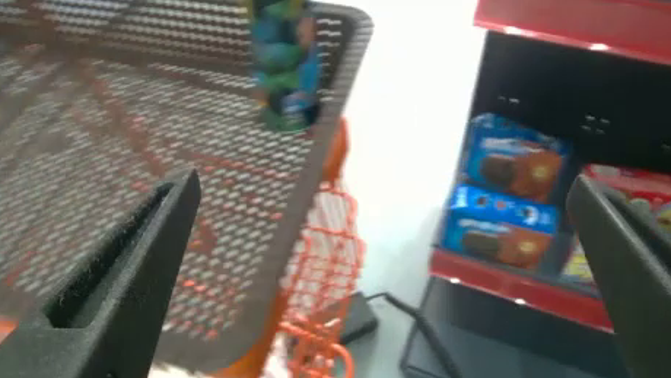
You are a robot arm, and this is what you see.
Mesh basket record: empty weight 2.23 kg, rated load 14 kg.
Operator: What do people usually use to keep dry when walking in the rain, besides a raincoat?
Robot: An umbrella
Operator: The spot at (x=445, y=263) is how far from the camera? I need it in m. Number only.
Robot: 0.677
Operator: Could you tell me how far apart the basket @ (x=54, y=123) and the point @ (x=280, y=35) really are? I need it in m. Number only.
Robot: 0.254
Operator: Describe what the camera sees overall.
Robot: A dark mesh basket fills much of the left side, with a colourful patterned item at its top edge and an orange wire-like structure beside it. On the right is a dark shelf with red edges holding a few brightly coloured packages. Two dark gripper fingers reach in from the left and right sides, and the picture is rather blurry.
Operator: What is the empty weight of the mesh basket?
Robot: 2.23 kg
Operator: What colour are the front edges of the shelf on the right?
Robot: Red
